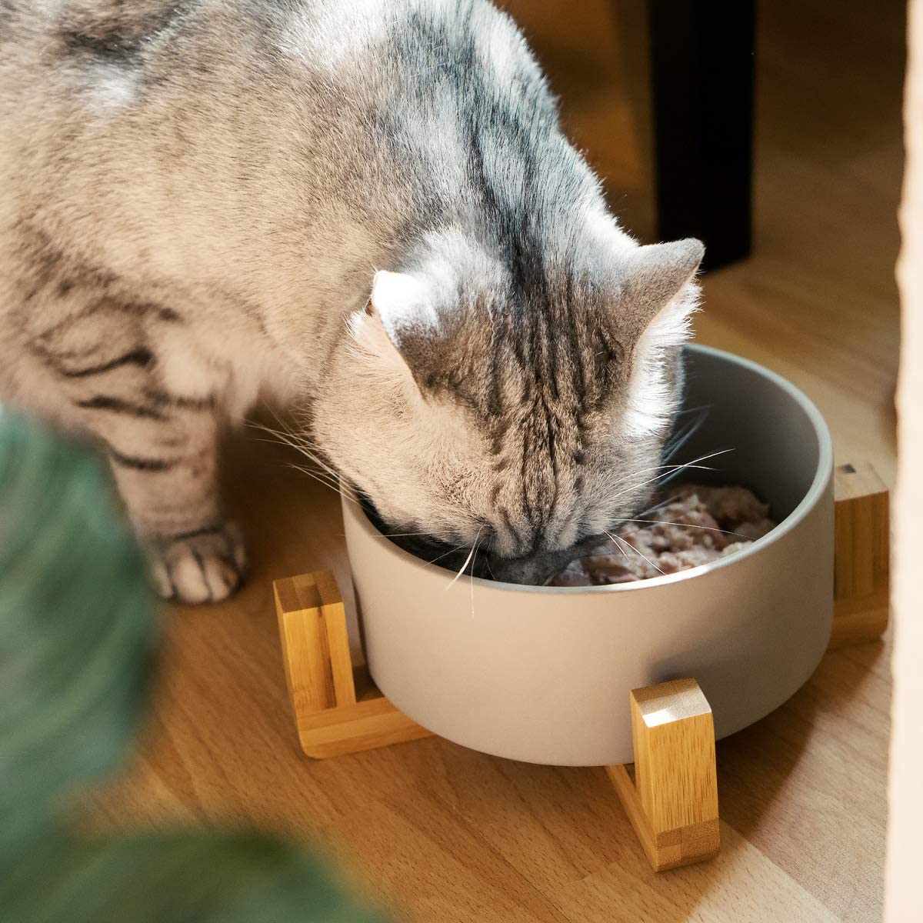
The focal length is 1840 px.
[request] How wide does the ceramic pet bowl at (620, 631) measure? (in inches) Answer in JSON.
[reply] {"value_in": 5.6}
